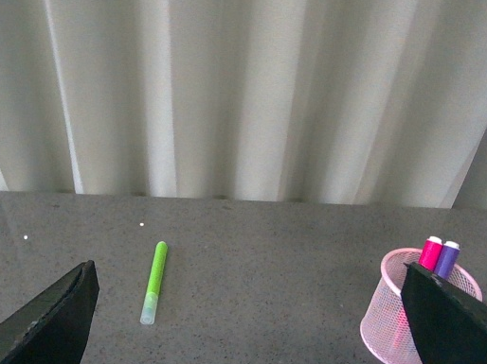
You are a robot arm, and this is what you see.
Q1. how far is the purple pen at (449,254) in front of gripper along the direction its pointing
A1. 197 millimetres.

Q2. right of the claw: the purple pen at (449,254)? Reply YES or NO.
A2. YES.

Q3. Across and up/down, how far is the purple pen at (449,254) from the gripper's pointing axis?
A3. Right: 211 millimetres, down: 150 millimetres.

